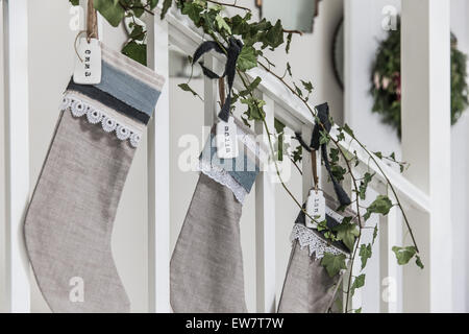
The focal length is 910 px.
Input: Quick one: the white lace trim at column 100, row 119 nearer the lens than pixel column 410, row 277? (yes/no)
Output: Yes.
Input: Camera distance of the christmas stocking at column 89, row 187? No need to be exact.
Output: 1.4 m.
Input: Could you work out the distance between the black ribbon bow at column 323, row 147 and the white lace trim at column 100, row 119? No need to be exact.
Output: 0.4 m.
